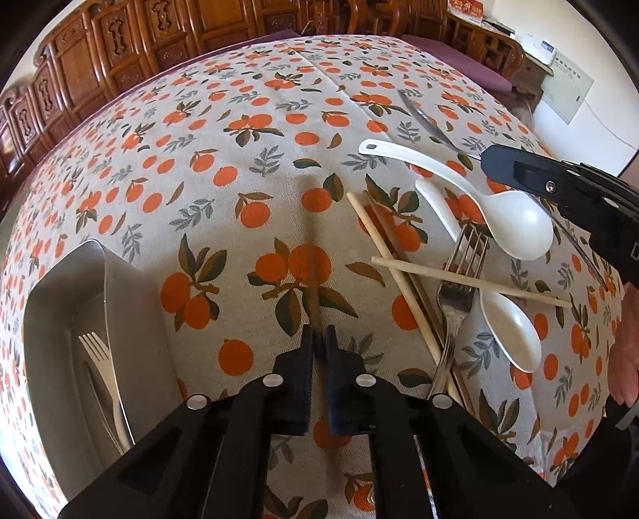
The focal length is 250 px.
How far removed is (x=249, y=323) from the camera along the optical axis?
0.13 m

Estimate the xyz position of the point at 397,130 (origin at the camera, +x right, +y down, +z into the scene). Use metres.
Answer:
(0.075, -0.134, 0.198)

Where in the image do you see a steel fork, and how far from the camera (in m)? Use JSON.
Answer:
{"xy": [455, 302], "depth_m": 0.134}

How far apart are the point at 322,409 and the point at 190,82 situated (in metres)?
0.47

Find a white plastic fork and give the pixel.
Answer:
(96, 359)

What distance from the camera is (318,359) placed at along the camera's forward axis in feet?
0.41

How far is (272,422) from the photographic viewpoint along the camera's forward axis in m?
0.07

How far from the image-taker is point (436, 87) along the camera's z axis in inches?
9.87

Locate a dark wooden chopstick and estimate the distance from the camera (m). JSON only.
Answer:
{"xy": [310, 276], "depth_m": 0.143}

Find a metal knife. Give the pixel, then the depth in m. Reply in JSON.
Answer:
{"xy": [425, 121], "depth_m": 0.208}

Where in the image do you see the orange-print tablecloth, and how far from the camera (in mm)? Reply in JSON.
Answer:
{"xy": [248, 132], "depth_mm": 196}

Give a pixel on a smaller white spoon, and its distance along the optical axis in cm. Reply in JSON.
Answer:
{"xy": [511, 327], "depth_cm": 11.9}

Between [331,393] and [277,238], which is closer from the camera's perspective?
[331,393]

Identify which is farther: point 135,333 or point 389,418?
point 135,333

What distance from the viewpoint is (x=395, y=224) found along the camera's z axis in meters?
0.16

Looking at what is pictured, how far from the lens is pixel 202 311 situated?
0.14 meters

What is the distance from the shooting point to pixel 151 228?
15.9cm

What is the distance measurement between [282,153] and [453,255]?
0.15 meters

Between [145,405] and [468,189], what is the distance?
0.25 m

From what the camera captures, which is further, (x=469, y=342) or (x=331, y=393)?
(x=469, y=342)

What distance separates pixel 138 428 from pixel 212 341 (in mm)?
69

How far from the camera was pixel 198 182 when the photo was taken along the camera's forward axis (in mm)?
174

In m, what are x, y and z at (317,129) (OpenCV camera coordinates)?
(-0.002, -0.129, 0.196)
